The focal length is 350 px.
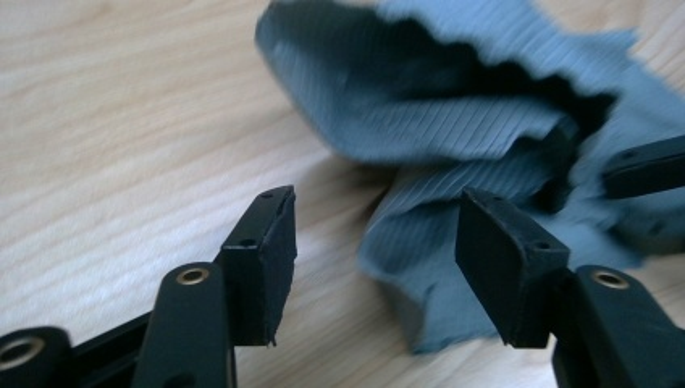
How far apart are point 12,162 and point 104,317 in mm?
70

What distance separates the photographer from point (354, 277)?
0.119 m

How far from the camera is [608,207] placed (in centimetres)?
14.4

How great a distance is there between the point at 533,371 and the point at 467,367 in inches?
0.88

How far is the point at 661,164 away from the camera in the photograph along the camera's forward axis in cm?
12.7

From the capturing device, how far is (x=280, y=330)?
0.108 m

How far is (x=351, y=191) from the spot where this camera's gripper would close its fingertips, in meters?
0.025

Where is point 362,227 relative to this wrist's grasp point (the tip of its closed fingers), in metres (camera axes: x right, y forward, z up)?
(-0.002, 0.016, -0.005)

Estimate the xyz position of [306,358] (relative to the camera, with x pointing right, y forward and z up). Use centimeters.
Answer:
(-1.1, 10.5, -4.9)

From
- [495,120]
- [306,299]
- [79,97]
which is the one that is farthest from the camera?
[79,97]

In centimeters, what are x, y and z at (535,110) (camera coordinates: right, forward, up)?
(5.2, 9.4, 2.3)

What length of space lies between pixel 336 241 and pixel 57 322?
0.087m

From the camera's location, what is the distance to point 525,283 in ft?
0.222

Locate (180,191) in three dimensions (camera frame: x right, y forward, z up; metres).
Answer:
(-0.059, 0.127, 0.001)

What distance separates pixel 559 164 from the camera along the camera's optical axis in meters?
0.106

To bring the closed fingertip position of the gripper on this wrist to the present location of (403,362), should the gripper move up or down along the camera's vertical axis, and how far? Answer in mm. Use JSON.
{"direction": "down", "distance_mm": 45}

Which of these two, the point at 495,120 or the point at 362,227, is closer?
the point at 495,120

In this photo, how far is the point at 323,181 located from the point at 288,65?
0.046 metres

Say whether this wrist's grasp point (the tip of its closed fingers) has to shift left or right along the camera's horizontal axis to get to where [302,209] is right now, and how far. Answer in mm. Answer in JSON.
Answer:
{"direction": "left", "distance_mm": 24}

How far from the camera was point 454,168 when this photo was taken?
10.1cm

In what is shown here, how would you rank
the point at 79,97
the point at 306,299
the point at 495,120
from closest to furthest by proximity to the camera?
the point at 495,120
the point at 306,299
the point at 79,97

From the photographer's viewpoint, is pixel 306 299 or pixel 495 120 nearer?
pixel 495 120

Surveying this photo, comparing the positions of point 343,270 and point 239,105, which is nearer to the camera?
point 343,270

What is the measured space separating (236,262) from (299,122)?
0.092m

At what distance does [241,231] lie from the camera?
0.076 m

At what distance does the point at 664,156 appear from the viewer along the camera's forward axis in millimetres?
127

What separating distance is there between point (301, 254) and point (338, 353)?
34 mm
